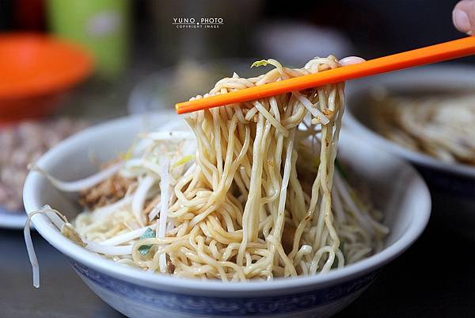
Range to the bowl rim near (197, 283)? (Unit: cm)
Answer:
The camera is 37.1 cm from the bowl rim near (197, 283).
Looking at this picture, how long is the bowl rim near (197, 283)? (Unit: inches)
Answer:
About 6.1 in.
